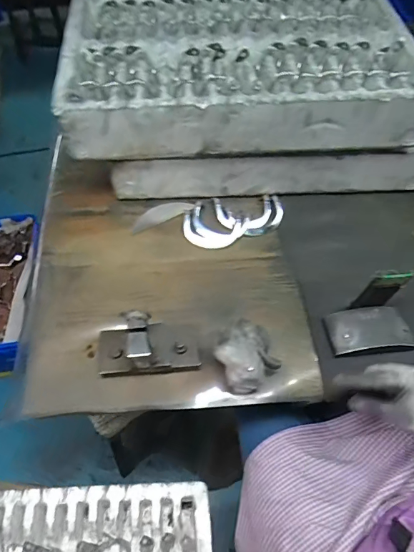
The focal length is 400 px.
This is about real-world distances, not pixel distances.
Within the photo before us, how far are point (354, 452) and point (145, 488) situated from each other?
1.114 feet

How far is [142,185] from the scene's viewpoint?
26.88 inches

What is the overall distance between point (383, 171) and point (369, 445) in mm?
443

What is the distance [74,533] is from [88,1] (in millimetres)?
917

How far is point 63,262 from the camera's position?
63.3cm

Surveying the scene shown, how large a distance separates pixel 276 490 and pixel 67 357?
33.7 centimetres

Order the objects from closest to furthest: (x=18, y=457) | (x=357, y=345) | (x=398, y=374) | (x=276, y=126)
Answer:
(x=398, y=374), (x=357, y=345), (x=276, y=126), (x=18, y=457)

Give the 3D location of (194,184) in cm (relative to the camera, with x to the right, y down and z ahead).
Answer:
(-2.3, -15.2, 68.5)

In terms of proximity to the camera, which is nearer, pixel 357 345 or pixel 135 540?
pixel 357 345

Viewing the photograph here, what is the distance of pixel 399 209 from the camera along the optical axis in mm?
752

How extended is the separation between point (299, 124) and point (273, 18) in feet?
0.80

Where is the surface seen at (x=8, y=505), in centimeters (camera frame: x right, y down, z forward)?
(-32.4, 37.7, 61.9)

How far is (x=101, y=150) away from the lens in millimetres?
599

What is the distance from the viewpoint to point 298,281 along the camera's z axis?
0.63m

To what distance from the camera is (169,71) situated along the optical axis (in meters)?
0.68

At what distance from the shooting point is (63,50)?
25.31 inches

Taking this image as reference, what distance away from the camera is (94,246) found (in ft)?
2.12

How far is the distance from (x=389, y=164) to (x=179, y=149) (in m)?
0.35

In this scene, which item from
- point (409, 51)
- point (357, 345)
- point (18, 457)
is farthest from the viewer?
point (18, 457)

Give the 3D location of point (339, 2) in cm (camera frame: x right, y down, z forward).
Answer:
(23.9, -49.3, 77.6)

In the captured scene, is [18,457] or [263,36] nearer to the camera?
[263,36]

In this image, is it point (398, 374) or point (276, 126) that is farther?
point (276, 126)

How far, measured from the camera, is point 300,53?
68.2 centimetres
